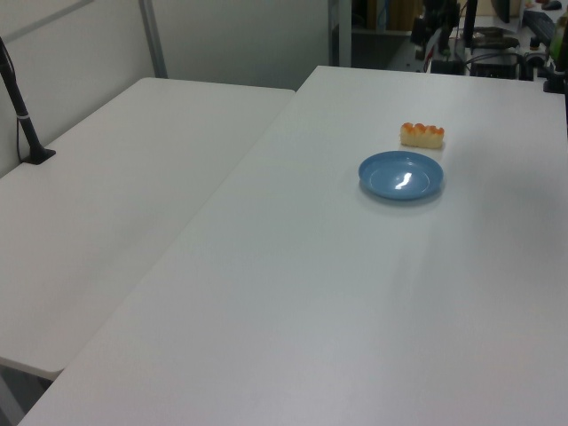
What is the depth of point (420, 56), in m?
1.228
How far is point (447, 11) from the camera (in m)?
1.210
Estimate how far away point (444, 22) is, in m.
1.223
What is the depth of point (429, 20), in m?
1.184
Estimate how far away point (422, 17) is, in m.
1.169
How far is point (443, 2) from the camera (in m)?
1.154
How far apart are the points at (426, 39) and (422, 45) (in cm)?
1.6
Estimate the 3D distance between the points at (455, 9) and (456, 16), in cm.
1.8
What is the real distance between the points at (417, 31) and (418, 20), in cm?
2.2
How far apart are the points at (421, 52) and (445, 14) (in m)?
0.095
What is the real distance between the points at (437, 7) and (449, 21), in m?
0.077
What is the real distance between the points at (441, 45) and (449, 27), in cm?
5.9
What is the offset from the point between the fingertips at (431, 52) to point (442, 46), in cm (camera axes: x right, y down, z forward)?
3.1, -2.1, 2.1
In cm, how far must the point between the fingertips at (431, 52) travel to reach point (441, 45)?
4.3
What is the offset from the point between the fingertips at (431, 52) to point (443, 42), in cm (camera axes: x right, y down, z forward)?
3.1, -2.9, 1.3
